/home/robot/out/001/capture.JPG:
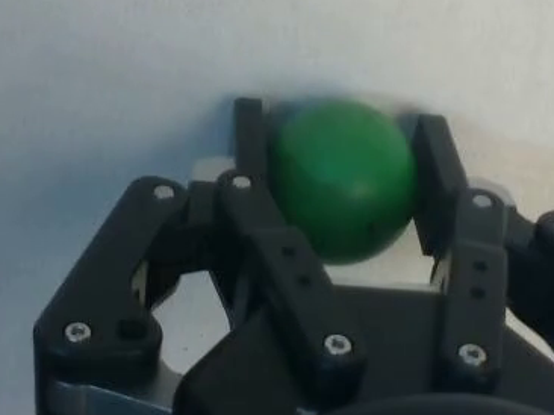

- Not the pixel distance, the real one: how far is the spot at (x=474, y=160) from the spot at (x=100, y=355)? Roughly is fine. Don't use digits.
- sixteen centimetres
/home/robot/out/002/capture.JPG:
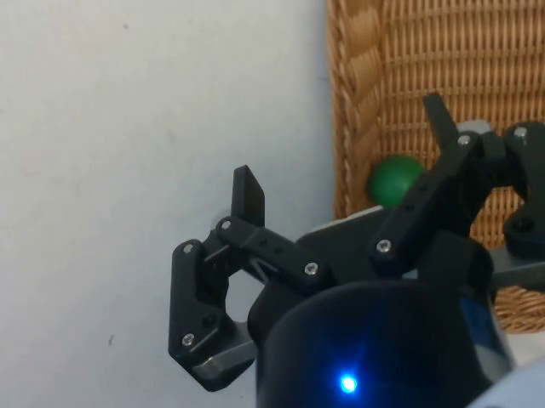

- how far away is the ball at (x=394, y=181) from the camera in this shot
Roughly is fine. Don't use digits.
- thirty-eight centimetres
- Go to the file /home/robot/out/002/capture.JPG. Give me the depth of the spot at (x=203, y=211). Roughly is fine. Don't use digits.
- forty-five centimetres
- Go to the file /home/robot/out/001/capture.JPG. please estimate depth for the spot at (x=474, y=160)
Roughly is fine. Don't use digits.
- twenty-seven centimetres
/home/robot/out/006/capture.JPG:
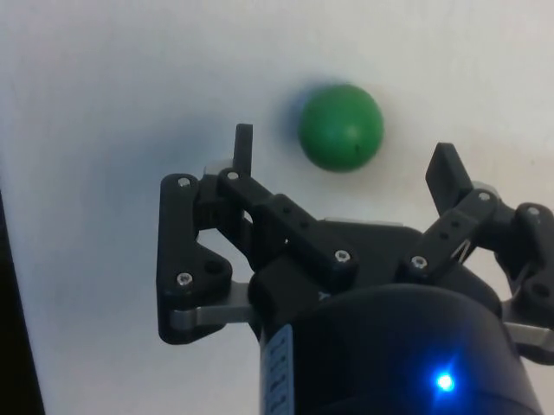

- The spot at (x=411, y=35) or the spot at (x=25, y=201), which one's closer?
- the spot at (x=411, y=35)
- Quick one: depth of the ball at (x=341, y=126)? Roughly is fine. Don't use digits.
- twenty-five centimetres
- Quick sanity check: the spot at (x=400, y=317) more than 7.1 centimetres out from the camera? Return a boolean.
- true
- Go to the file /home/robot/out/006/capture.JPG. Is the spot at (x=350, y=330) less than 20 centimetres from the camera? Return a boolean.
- true
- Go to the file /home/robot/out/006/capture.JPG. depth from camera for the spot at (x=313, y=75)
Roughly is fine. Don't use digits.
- twenty-seven centimetres
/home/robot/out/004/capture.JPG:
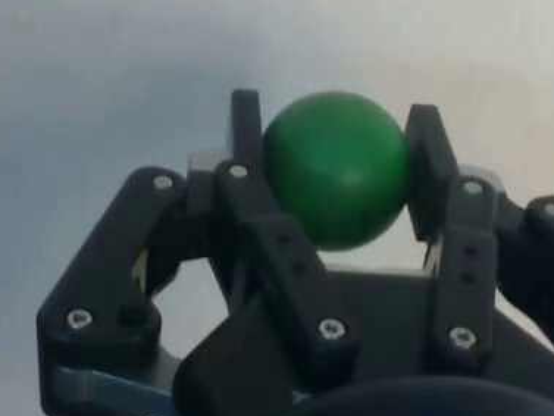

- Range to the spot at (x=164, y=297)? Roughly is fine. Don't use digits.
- thirty-nine centimetres
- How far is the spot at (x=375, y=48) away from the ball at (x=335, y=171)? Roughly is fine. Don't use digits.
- thirteen centimetres
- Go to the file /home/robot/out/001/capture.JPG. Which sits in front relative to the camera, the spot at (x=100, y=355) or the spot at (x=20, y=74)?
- the spot at (x=100, y=355)
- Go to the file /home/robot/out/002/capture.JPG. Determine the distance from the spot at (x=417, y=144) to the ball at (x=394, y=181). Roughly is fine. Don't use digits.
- four centimetres
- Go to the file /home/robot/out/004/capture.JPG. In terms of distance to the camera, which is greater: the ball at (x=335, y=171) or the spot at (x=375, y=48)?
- the spot at (x=375, y=48)
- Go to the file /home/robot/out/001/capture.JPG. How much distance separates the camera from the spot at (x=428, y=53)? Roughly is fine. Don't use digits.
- twenty-five centimetres
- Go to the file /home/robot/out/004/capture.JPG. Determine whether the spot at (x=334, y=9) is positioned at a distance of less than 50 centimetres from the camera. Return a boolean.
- true
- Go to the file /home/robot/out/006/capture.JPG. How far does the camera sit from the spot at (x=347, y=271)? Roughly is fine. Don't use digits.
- thirteen centimetres
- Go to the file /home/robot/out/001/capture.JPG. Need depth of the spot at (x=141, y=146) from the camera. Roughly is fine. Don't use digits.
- twenty-six centimetres
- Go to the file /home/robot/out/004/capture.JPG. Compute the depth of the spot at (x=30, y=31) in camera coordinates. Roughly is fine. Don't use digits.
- thirty-two centimetres
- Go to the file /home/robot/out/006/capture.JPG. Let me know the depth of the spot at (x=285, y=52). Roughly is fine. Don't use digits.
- twenty-seven centimetres
